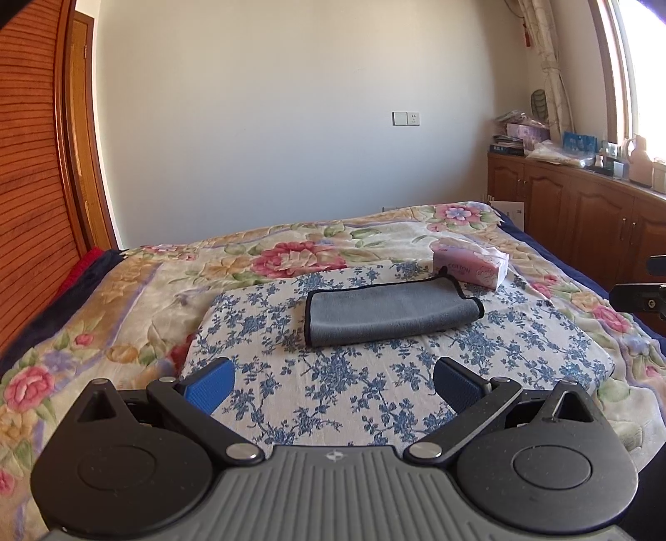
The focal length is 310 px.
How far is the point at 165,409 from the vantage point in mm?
74

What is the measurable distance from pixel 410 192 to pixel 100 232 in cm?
187.4

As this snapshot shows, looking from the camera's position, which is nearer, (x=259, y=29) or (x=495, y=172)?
(x=259, y=29)

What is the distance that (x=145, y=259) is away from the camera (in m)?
0.835

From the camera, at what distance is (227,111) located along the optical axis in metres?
1.410

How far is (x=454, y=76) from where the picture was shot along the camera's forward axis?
144.2 cm

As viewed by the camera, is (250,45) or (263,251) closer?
(263,251)

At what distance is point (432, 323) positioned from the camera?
45.0 cm

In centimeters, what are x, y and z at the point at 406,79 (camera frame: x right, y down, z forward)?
(40.1, -119.0, 144.0)

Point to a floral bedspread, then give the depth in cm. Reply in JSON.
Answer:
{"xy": [291, 254], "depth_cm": 86.7}

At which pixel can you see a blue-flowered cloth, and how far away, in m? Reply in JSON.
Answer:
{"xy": [346, 375], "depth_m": 0.392}

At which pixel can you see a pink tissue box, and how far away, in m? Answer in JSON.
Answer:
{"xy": [470, 266], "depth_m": 0.574}

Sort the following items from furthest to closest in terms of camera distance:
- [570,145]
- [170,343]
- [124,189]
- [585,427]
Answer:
[124,189] > [570,145] > [170,343] > [585,427]

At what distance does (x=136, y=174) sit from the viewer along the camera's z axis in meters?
1.466

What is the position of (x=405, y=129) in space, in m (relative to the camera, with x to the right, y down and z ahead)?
(0.396, -0.912, 1.581)

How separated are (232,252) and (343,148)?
40.15 inches

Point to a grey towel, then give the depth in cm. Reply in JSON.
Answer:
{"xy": [387, 312], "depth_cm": 50.7}

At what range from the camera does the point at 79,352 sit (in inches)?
17.29

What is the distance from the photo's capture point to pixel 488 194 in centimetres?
178.8

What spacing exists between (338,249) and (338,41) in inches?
51.62

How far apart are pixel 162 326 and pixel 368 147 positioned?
146.3 cm
